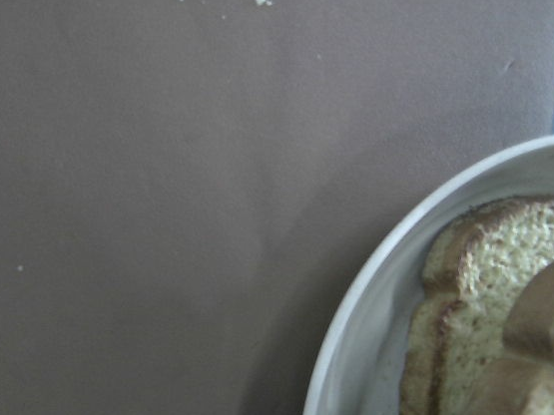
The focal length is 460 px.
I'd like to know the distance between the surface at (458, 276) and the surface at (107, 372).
0.111 m
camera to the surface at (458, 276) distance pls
0.139 m
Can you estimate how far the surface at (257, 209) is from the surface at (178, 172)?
0.028 m
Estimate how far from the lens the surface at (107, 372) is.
0.142 m
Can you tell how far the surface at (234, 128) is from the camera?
0.148 m
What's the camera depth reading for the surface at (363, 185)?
0.160 m
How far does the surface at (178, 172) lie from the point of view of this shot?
0.144 m
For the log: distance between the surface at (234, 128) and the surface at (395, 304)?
0.078 m
